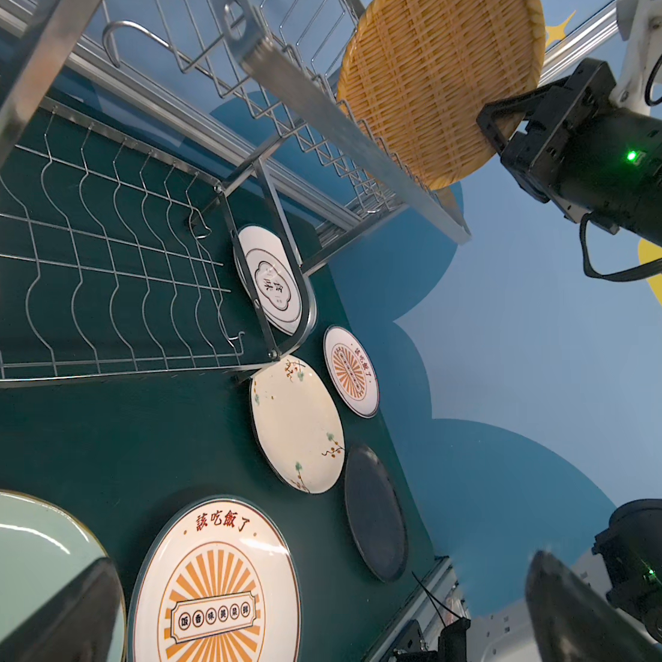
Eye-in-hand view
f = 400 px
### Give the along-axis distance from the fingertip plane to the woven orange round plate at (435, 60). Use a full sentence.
Measured along the approach axis, the fingertips are short of the woven orange round plate at (435, 60) by 33.6 centimetres.

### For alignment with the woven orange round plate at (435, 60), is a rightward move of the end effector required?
Yes

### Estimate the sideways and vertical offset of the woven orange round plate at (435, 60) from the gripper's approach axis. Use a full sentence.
To line the gripper up with the woven orange round plate at (435, 60) in its own frame, it should move 9.4 centimetres to the right and 12.3 centimetres up.

